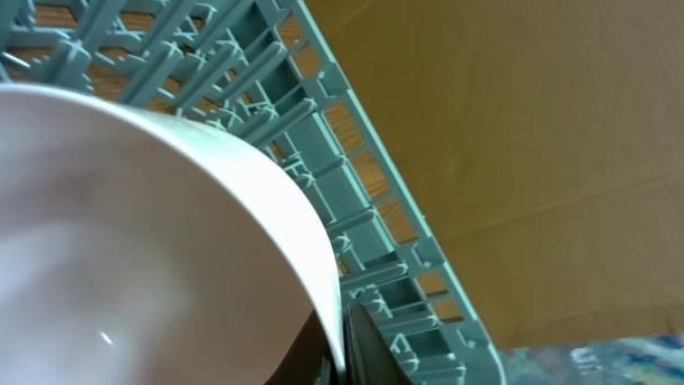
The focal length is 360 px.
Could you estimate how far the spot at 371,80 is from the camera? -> 54.8 cm
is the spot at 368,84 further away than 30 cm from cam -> yes
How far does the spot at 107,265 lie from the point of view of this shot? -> 13.1 cm
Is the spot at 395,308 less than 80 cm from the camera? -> yes
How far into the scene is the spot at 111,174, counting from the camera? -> 11.5 cm
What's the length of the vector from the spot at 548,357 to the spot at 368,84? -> 51.7 cm
